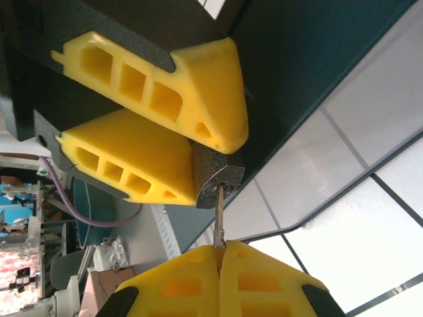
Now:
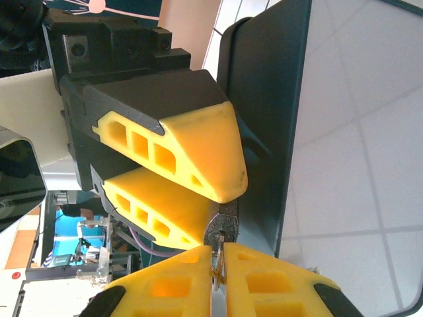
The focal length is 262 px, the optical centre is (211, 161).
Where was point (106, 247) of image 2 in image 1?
[36, 217]
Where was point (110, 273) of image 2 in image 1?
[41, 243]
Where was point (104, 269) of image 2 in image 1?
[34, 240]
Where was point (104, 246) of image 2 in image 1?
[34, 214]
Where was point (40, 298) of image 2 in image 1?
out of view
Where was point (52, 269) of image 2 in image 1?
out of view
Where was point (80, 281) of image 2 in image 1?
[6, 254]
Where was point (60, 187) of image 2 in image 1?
out of view
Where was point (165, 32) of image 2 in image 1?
out of view
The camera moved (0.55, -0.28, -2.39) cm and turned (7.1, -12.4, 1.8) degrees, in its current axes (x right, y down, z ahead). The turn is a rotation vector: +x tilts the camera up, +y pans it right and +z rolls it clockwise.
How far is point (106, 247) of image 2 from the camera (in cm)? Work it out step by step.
In image 1: (36, 217)
Lens distortion: small
With the camera's turn undone = (36, 217) rotated by (-7.1, 12.4, -1.8) degrees = (107, 248)
Shift in x = 107 - 106 = 1 px, too small to triangulate
Estimated depth ≈ 350.2 cm
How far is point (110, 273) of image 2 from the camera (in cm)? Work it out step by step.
In image 1: (41, 243)
Lens distortion: small
With the camera's turn undone = (41, 243) rotated by (-7.1, 12.4, -1.8) degrees = (110, 274)
Shift in y = 274 - 273 = 1 px, too small to triangulate
Estimated depth ≈ 327.3 cm
